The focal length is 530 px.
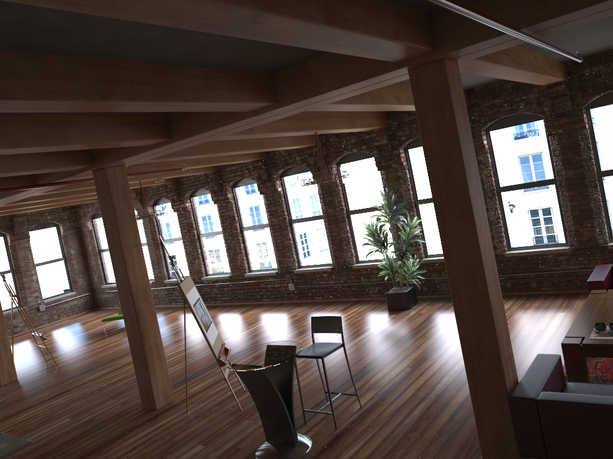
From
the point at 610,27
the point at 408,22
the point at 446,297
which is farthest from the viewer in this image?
the point at 446,297

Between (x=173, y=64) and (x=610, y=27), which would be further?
(x=610, y=27)

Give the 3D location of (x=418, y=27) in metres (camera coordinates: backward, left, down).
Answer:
(-3.54, -0.75, -1.19)

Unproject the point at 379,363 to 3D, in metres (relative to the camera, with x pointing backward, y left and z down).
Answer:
(-6.67, -0.92, 2.00)

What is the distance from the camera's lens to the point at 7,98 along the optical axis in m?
2.80

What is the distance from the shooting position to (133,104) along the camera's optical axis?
3533mm

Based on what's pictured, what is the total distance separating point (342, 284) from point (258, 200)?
277 cm

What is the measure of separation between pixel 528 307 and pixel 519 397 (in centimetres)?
434

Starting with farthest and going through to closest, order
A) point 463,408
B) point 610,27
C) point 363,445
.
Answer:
point 610,27 → point 463,408 → point 363,445

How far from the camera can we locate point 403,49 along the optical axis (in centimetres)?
349

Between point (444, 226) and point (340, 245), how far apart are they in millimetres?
6432

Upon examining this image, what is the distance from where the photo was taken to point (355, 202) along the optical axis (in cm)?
1030

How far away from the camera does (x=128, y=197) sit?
669 cm

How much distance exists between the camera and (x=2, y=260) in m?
14.2

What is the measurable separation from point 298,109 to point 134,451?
3918mm

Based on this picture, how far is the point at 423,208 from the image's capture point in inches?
372

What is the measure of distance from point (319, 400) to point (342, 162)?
17.5ft

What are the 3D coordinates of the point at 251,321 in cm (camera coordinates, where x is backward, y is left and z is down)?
(-1032, 107, 228)

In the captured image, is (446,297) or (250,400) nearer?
(250,400)

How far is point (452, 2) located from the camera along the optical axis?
2342 mm

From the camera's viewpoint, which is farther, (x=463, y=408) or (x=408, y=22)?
(x=463, y=408)

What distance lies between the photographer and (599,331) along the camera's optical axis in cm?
476

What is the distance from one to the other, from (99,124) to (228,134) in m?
1.34
